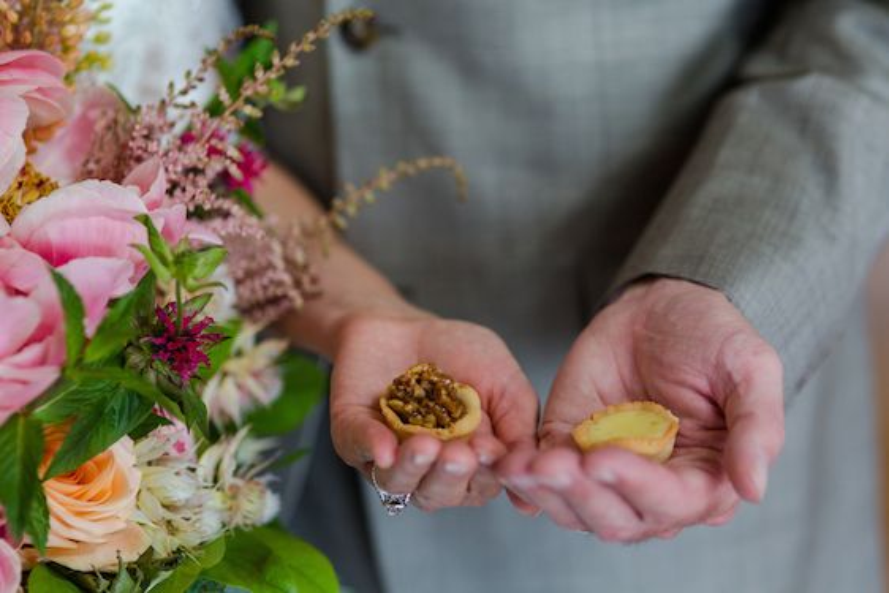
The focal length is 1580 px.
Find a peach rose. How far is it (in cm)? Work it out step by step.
Position in the image: (94, 508)
Endpoints: (64, 429), (95, 568)
Apparent size = sqrt((95 - 64)^2 + (568 - 429)^2) = 142 px
Physical size: about 5.6 cm
Distance = focal length * physical size / apparent size = 1580 * 5.6 / 142 = 62.3 cm
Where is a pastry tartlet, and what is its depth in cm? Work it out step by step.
Position in the image: (630, 429)
Endpoints: (575, 429), (677, 430)
Apparent size = sqrt((677 - 575)^2 + (430 - 429)^2) = 102 px
Physical size: about 4.5 cm
Distance = focal length * physical size / apparent size = 1580 * 4.5 / 102 = 69.7 cm
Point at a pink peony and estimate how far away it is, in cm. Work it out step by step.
Position in the image: (100, 219)
Endpoints: (11, 236), (184, 206)
Apparent size = sqrt((184 - 11)^2 + (236 - 206)^2) = 176 px
Physical size: about 6.6 cm
Distance = focal length * physical size / apparent size = 1580 * 6.6 / 176 = 59.2 cm
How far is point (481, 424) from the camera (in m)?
0.72
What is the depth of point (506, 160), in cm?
96.6
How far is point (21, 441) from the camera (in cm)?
56.8
